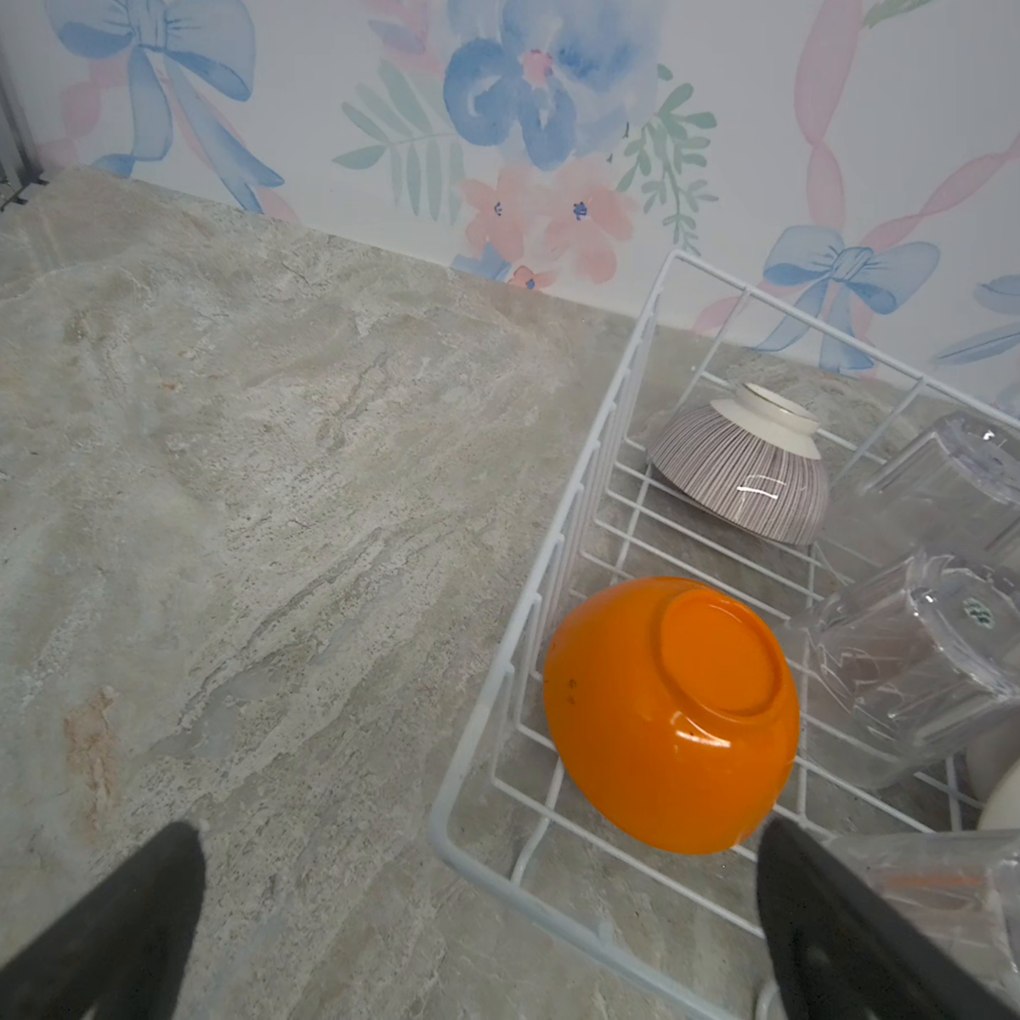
the depth move for the orange bowl at <672, 703> to reach the striped bowl at <734, 451>, relative to the camera, is farther
Vertical direction of the dish rack at <655, 911> from the orange bowl at <672, 703> in the frame: down
Considering only the image's vertical axis, the way the striped bowl at <734, 451> lies from the orange bowl at <672, 703> is up.
To be in the horizontal centre of the wrist-camera image, the orange bowl at <672, 703> would need to be nudged to the left.
